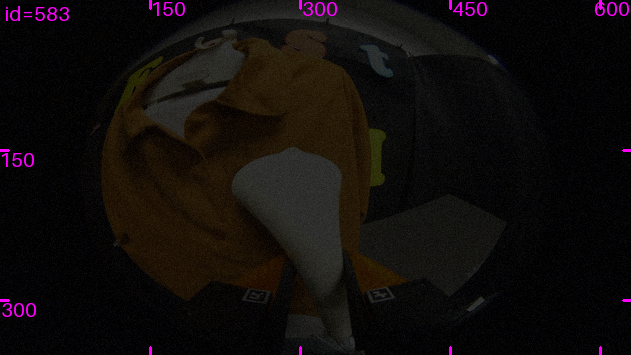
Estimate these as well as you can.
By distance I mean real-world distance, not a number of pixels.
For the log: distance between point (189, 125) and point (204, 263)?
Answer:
About 18.9 cm, straight-line.
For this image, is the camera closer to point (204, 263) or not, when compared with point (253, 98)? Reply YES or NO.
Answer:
NO.
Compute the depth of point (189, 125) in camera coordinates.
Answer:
It's 10.4 cm away.
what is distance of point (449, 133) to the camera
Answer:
66.8 cm from the camera.
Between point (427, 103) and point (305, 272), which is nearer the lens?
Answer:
point (305, 272)
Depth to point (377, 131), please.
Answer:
The depth is 71.8 cm.
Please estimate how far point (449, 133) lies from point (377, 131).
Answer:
roughly 47.8 cm
